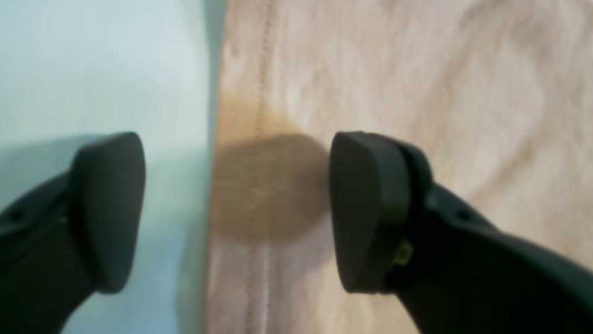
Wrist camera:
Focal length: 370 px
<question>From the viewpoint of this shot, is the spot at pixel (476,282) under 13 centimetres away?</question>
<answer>Yes.</answer>
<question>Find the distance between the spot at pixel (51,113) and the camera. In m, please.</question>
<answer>0.108</answer>
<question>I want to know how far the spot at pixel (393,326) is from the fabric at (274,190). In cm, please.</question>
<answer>5.6</answer>
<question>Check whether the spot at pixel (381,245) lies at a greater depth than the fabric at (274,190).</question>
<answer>No.</answer>
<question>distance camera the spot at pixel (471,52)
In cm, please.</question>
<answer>13.4</answer>
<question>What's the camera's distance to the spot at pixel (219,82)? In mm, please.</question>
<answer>119</answer>
